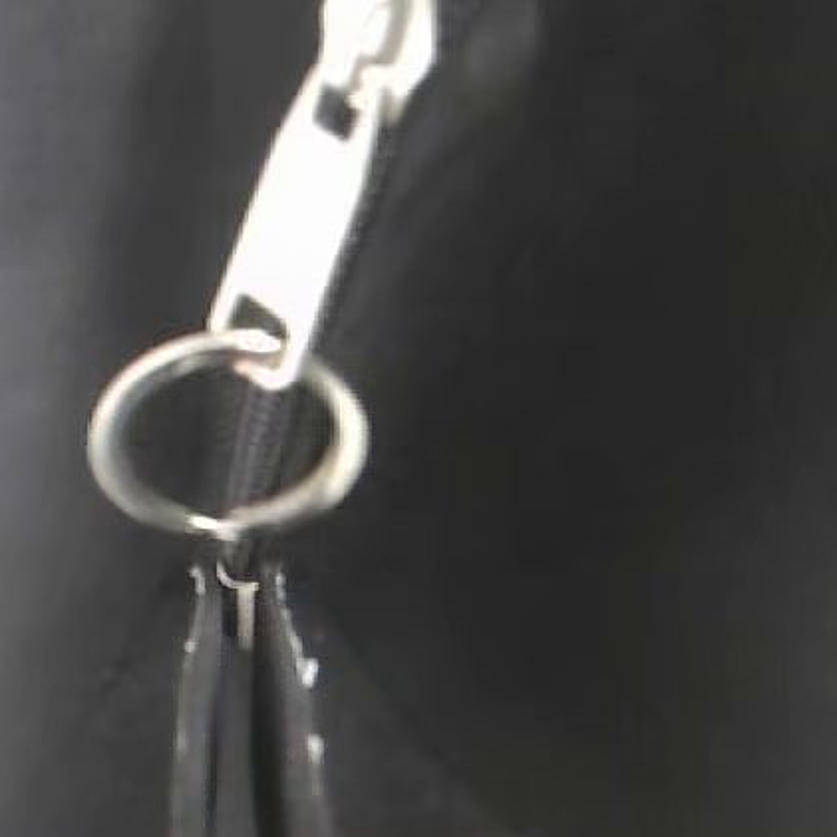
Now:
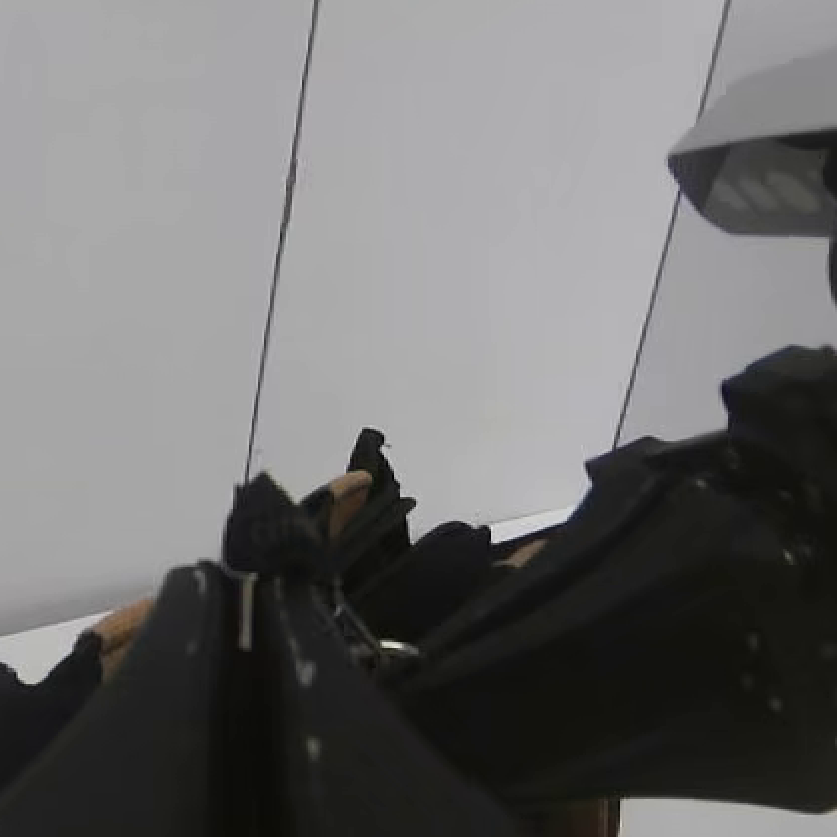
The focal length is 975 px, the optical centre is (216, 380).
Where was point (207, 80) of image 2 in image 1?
out of view
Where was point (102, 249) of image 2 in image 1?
out of view
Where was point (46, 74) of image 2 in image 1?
out of view
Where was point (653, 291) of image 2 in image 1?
out of view
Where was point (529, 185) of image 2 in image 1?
out of view
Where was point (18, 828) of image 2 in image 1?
on the gripper
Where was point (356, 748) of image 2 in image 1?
on the gripper
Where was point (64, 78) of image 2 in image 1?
out of view
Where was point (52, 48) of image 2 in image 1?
out of view
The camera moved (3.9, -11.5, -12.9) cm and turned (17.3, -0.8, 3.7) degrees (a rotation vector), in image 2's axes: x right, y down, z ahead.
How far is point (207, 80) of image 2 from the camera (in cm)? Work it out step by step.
In image 1: out of view, so can't triangulate
Depth by eye: about 53.9 cm
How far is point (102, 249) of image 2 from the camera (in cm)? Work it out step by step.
In image 1: out of view, so can't triangulate
Depth by eye: about 54.1 cm
